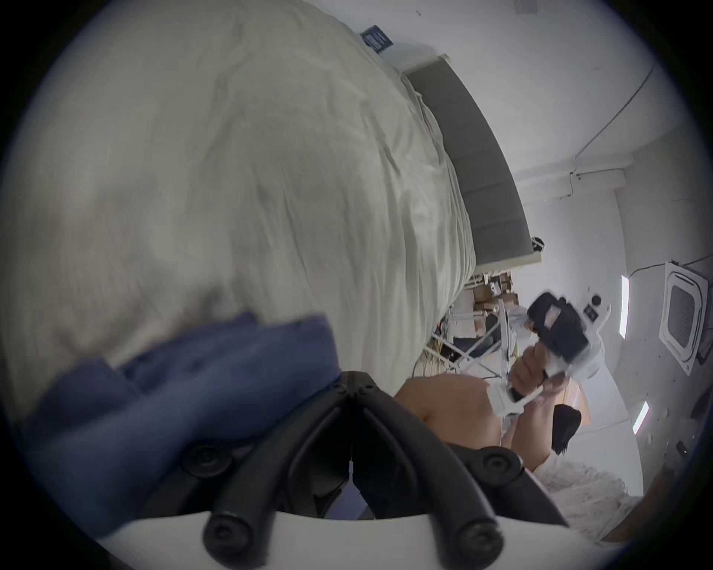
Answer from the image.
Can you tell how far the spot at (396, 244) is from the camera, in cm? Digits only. 27.9
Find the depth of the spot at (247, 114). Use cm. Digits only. 11.2
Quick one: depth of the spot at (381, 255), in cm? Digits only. 24.5
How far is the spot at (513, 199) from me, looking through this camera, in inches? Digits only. 26.9
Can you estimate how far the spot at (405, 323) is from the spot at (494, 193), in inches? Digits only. 32.4
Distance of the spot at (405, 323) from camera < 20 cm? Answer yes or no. No
